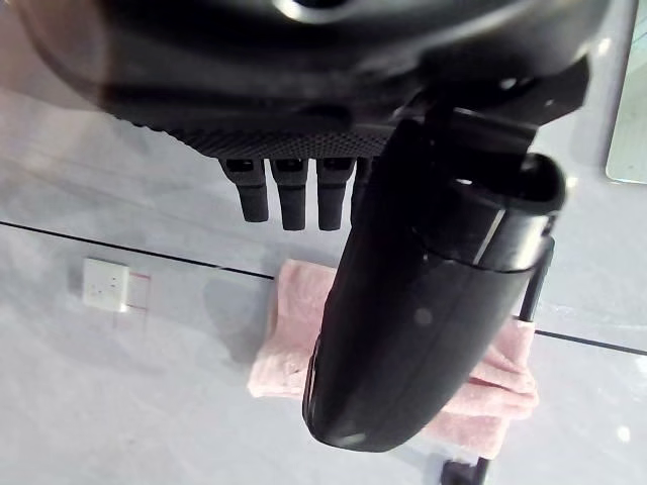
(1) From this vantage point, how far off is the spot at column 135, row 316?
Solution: around 552 millimetres
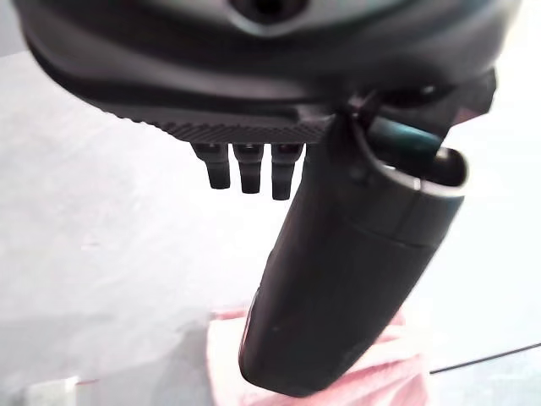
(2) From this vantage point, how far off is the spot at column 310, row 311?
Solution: around 65 millimetres
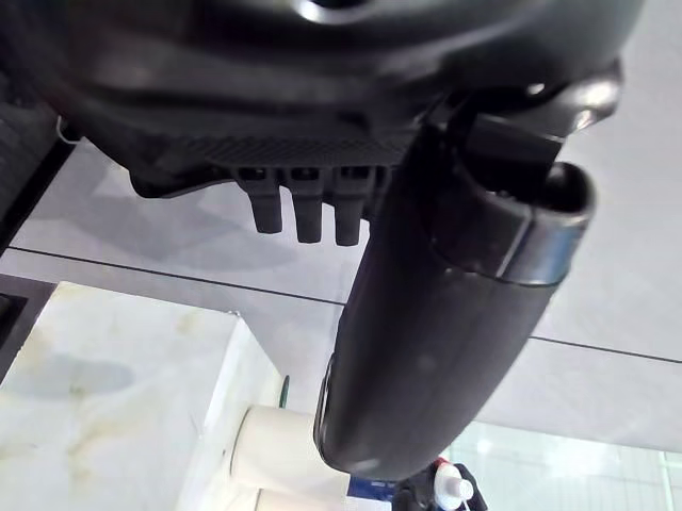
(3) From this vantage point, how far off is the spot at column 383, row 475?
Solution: around 83 millimetres
